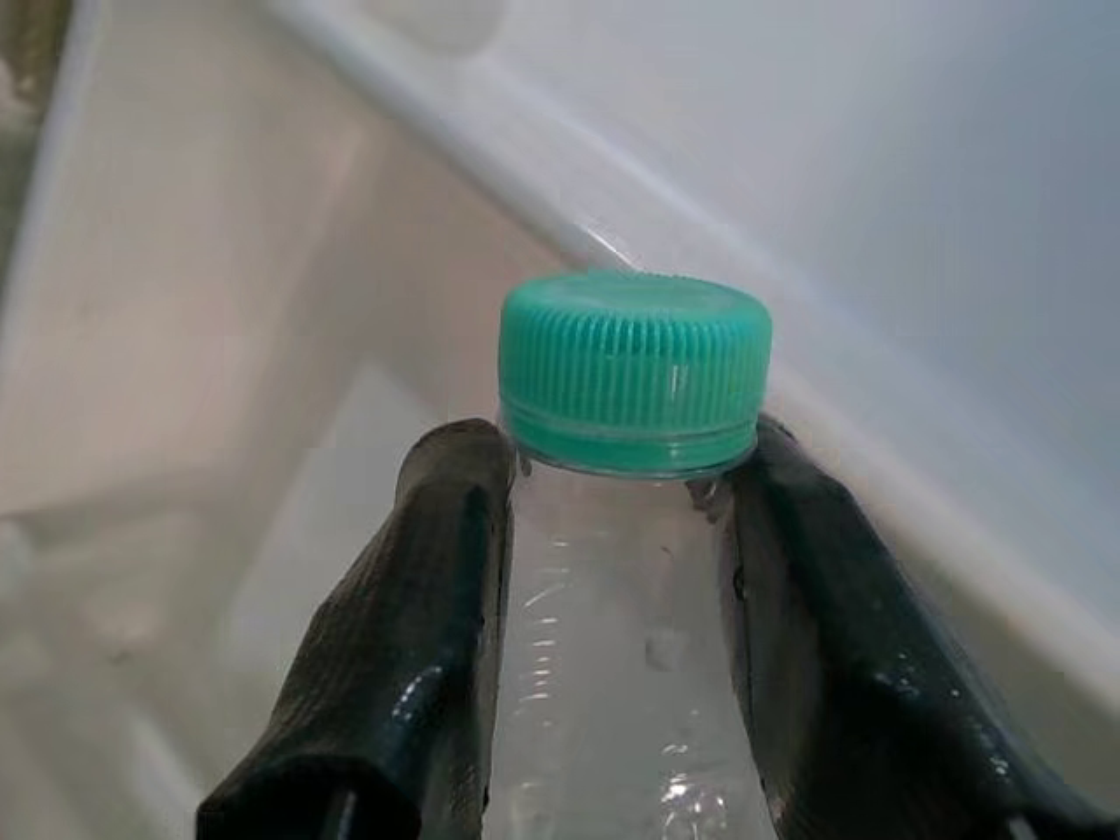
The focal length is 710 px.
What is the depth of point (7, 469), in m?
0.255
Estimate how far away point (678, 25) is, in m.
0.176
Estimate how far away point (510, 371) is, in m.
0.080
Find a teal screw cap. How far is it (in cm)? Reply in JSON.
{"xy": [634, 373], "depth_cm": 7.1}
